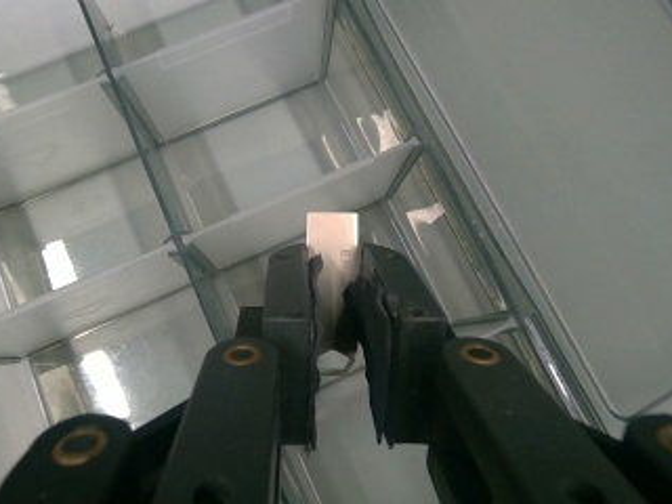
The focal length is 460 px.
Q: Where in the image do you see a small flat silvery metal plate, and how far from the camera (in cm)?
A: (332, 246), 10.3 centimeters
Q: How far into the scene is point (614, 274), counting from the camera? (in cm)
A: 15.5 centimeters
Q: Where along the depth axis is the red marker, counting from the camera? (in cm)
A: not visible
